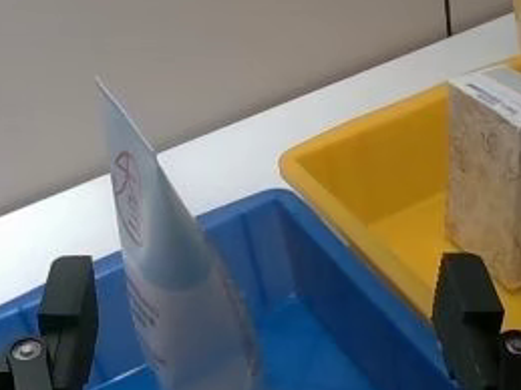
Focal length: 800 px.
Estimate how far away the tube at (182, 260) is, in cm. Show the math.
True size: about 3.3 cm
Endpoints: (127, 284), (212, 248)
Size in pixels = sqrt((212 - 127)^2 + (284 - 248)^2) = 92 px
Depth = focal length * true size / size in pixels = 800 * 3.3 / 92 = 28.7 cm
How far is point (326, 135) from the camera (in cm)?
42.4
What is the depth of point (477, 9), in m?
0.64
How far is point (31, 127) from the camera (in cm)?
52.7
